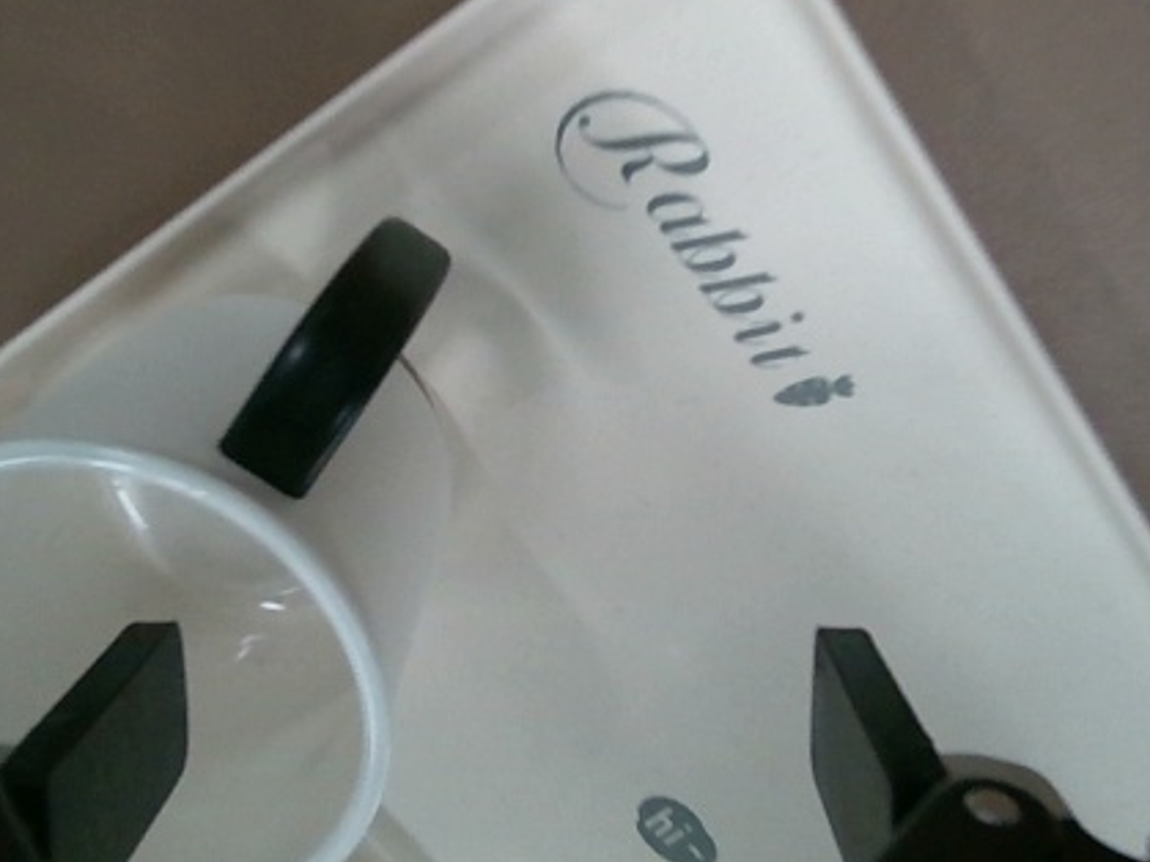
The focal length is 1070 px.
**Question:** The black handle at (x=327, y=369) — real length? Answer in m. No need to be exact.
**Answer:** 0.05

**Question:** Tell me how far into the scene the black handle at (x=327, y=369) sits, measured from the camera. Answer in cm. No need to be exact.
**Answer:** 16

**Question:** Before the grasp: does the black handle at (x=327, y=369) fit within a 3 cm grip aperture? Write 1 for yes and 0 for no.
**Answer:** 1

